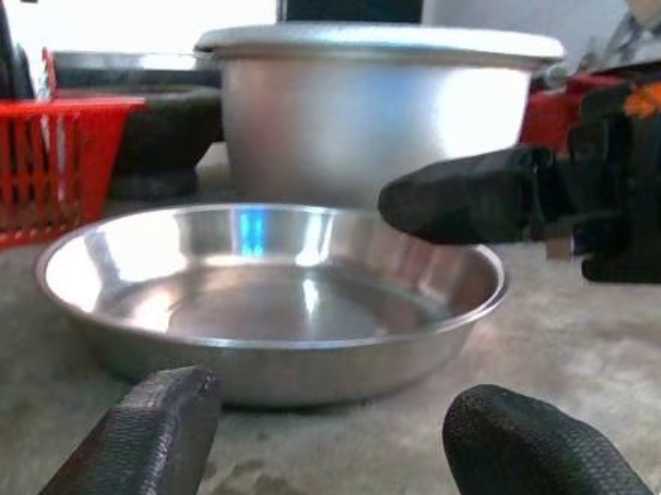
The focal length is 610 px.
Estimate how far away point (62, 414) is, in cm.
20.1
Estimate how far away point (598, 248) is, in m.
0.187
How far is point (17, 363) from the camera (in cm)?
23.5
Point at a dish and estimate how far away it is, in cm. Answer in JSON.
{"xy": [259, 299], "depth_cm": 29.1}
